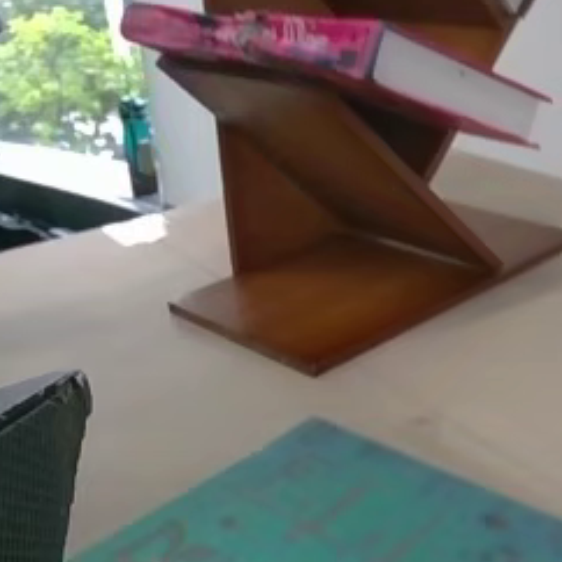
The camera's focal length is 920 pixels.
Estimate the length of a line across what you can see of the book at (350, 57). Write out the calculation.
True size: about 24.0 cm
Endpoints: (143, 4), (540, 107)
Size in the image = sqrt((540 - 143)^2 + (107 - 4)^2) = 410 px
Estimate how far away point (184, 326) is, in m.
0.63
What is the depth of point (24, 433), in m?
0.08
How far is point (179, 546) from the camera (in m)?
0.37
